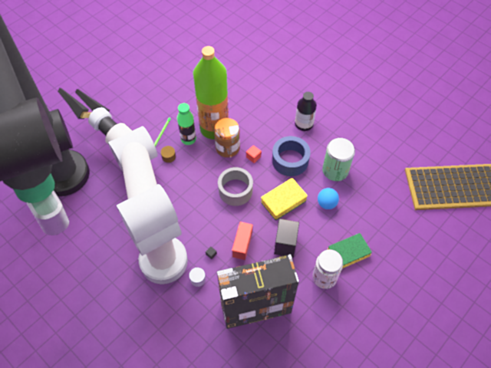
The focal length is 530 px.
the bottle at x=186, y=125 distance from lens: 4.8 feet
range to the sponge at x=351, y=249: 4.4 feet
the point at x=408, y=75 camera depth: 5.5 feet
the jar at x=227, y=137 depth estimate: 4.7 feet
farther of the box at x=258, y=290 and the point at x=403, y=212: the point at x=403, y=212
the point at x=344, y=266 or the point at x=74, y=119 nearer camera: the point at x=344, y=266
